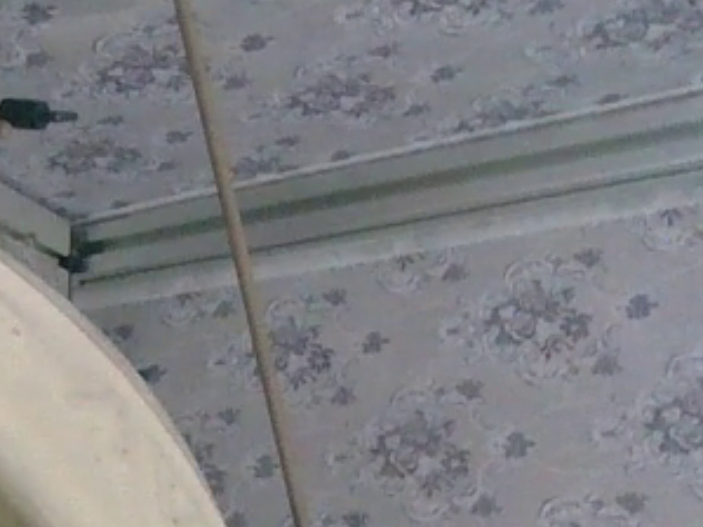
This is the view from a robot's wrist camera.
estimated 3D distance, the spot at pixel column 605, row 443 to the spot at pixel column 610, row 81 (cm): 16.4
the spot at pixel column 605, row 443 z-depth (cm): 44.1
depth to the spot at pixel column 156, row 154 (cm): 45.2
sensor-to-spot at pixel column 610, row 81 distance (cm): 42.4
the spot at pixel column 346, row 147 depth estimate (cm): 46.4
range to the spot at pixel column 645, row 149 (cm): 44.5
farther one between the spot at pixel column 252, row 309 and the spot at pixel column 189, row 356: spot at pixel column 189, row 356
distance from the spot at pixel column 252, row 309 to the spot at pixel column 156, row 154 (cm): 21.1
